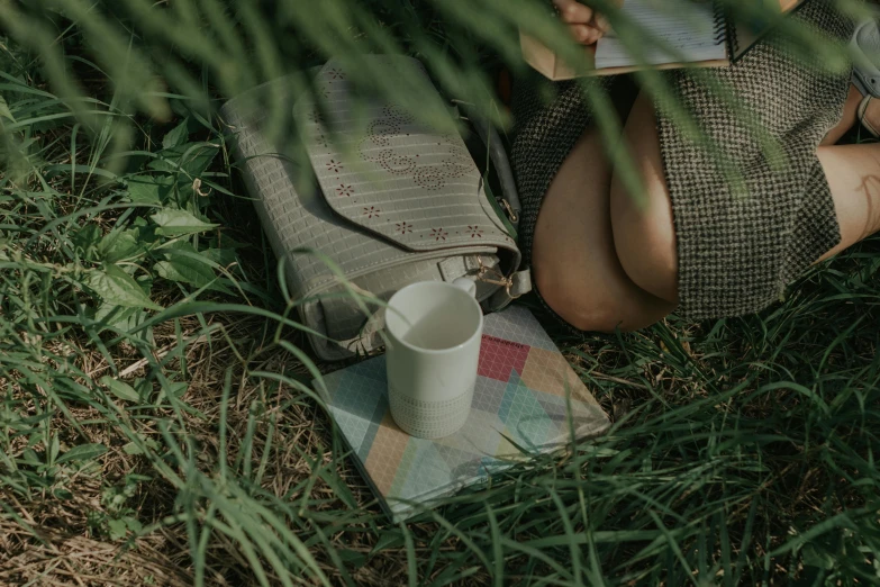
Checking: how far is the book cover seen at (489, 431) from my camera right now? 1.012 m
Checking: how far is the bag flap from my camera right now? 1.075 m
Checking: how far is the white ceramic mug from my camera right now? 0.900 m
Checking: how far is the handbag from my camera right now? 1.044 m
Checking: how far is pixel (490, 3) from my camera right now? 0.692 m
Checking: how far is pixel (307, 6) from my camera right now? 0.700 m
